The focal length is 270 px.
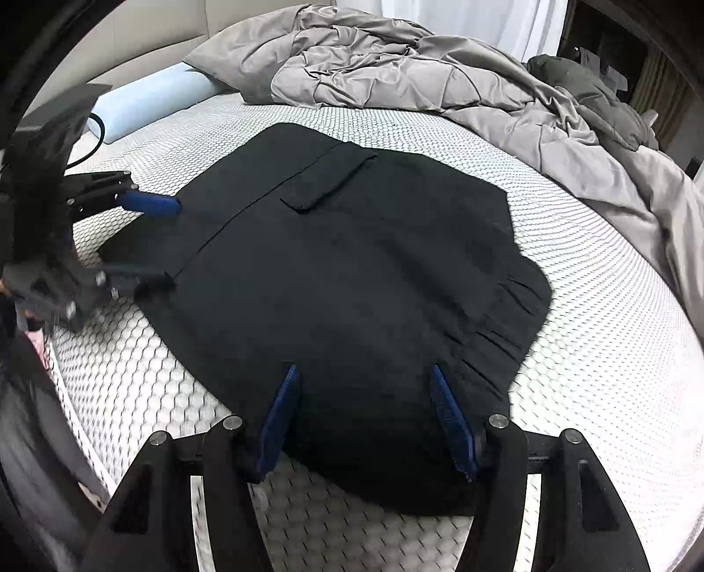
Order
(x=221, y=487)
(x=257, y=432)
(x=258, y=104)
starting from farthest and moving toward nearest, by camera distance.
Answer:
(x=258, y=104) → (x=257, y=432) → (x=221, y=487)

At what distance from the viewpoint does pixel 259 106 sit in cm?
49.7

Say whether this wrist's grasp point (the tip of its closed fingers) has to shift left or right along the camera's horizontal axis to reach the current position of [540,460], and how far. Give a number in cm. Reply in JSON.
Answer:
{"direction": "right", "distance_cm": 5.2}

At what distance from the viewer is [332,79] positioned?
1.578ft

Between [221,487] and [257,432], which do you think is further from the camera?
[257,432]

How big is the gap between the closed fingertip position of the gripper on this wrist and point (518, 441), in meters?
0.08

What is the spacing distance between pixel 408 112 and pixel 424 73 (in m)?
0.12

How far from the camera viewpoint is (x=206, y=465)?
0.174ft

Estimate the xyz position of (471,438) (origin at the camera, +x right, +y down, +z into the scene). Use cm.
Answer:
(3.2, 4.0, 6.7)

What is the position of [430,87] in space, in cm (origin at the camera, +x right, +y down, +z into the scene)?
(16.1, -49.1, 46.6)

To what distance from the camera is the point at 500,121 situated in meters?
0.44

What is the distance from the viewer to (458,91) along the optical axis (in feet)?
1.50

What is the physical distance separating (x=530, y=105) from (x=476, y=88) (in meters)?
0.14

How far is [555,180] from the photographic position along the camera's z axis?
1.311 feet

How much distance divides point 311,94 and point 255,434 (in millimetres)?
655

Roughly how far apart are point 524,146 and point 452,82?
231 mm

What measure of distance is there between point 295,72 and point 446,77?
14.26 inches

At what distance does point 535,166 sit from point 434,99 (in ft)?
0.90

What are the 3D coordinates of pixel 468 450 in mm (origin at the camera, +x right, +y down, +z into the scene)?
(31, 43, 64)

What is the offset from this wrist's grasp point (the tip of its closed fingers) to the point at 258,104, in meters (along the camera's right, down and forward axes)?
(-0.254, -0.518, 0.374)

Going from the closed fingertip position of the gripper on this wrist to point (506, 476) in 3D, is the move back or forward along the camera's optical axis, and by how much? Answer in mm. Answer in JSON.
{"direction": "back", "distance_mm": 79}

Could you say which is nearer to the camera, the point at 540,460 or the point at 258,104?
the point at 540,460

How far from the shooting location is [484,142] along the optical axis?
456 millimetres

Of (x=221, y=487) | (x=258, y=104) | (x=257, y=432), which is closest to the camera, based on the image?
(x=221, y=487)

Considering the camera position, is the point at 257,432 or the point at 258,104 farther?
the point at 258,104

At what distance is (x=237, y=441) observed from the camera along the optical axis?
65mm

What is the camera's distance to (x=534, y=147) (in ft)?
1.32
